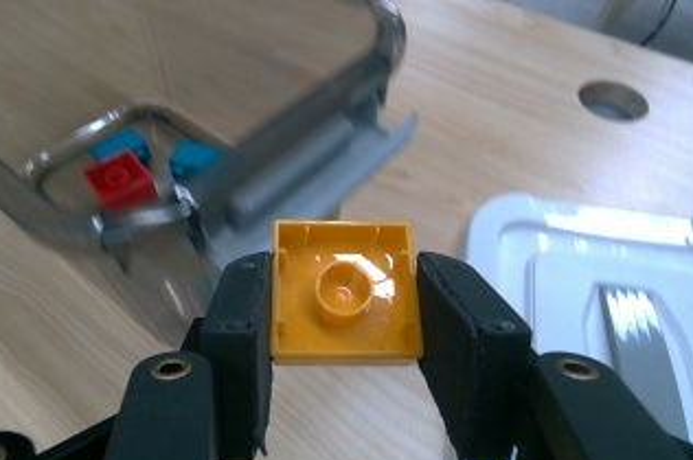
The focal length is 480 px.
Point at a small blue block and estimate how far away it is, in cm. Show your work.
Pixel: (185, 152)
Edge pixels: (170, 166), (209, 146)
Size in pixels = sqrt((209 - 170)^2 + (166 - 146)^2) = 44 px
Actual size ≈ 2.8 cm
Depth = focal length * actual size / size in pixels = 480 * 2.8 / 44 = 30.5 cm
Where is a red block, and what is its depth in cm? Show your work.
Pixel: (117, 176)
Edge pixels: (97, 194), (148, 172)
Size in pixels = sqrt((148 - 97)^2 + (194 - 172)^2) = 56 px
Actual size ≈ 3.3 cm
Depth = focal length * actual size / size in pixels = 480 * 3.3 / 56 = 28.3 cm
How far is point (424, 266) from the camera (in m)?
0.097
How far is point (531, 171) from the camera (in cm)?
31.6
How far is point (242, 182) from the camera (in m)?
0.151
